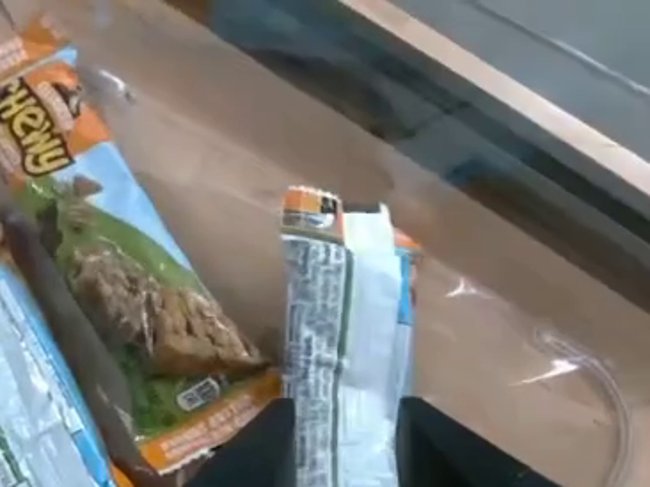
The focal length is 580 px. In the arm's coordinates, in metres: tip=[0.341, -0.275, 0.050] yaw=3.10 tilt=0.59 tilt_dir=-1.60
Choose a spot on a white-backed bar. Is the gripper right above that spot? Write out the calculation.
White-backed bar: pixel (332, 320)
Where the gripper would land: (336, 427)
Offset right in the image ~ 0.000 m
Offset up in the image ~ 0.026 m
Image right, in the arm's axes = (cos(yaw), sin(yaw)) = (cos(3.10), sin(3.10)) = (-0.999, 0.042)
Image up, in the arm's axes = (-sin(yaw), cos(yaw)) = (-0.042, -0.999)
Move = offset right * image right + offset up * image up = 0.000 * (-0.999, 0.042) + 0.026 * (-0.042, -0.999) = (-0.001, -0.026) m
Goal = tip + move = (0.341, -0.275) + (-0.001, -0.026) = (0.340, -0.301) m
Length of the move = sqrt((-0.001)**2 + (-0.026)**2) = 0.026 m
Lined up (within 0.02 m)? 0.026 >= 0.02, so no
